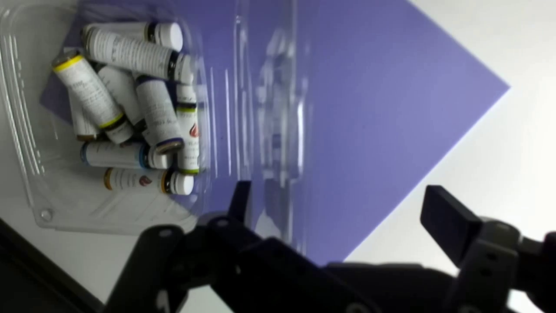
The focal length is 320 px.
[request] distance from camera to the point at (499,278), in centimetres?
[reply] 8 cm
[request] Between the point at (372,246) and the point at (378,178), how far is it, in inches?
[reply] 3 in
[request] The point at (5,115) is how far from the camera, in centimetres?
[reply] 32 cm
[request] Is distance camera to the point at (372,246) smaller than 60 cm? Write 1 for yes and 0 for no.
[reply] 1
